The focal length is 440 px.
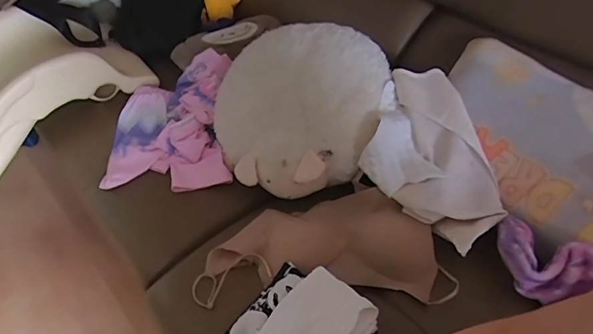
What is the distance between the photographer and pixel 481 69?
75.2 centimetres

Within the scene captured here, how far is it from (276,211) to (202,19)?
2.116 ft

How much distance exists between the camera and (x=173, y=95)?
993 mm

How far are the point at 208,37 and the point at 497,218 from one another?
2.473ft

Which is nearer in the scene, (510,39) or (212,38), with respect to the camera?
(510,39)

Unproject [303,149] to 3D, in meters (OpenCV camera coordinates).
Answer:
(0.012, -0.029, 0.743)

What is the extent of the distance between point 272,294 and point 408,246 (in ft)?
0.739

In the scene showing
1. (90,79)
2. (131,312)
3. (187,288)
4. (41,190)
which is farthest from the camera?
(41,190)

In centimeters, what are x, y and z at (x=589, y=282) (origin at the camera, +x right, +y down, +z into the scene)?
(38.3, 15.2, 57.3)

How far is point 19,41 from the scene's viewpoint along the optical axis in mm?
1060

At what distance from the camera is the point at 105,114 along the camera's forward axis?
1.120 meters

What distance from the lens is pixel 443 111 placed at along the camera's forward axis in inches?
28.16

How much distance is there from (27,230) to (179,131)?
790 mm

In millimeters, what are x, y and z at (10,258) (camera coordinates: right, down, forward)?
(-810, 260, 1240)

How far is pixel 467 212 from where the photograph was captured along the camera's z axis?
658mm

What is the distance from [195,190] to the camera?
2.741 feet

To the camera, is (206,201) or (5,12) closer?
(206,201)

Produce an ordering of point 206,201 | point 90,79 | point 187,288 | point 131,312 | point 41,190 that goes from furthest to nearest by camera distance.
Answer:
1. point 41,190
2. point 131,312
3. point 90,79
4. point 206,201
5. point 187,288

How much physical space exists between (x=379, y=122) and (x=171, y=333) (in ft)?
1.593

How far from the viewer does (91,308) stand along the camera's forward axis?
1111 millimetres

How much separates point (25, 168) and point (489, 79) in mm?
1488

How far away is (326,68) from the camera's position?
0.724 m

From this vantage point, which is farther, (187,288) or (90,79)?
(90,79)
